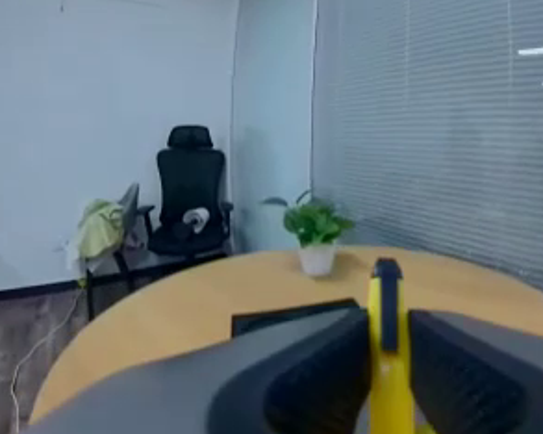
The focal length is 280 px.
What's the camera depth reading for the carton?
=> This image doesn't seem to have a carton in it.
